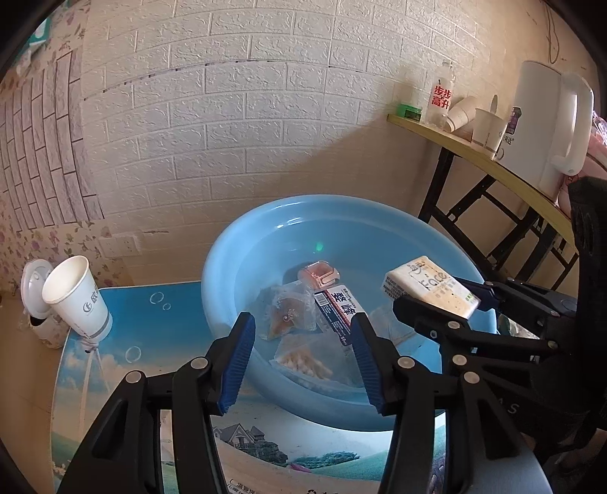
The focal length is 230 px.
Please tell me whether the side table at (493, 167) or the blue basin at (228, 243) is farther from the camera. the side table
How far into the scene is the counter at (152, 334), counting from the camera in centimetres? 20.5 centimetres
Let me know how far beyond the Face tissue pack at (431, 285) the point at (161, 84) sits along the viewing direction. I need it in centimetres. 22.8 centimetres
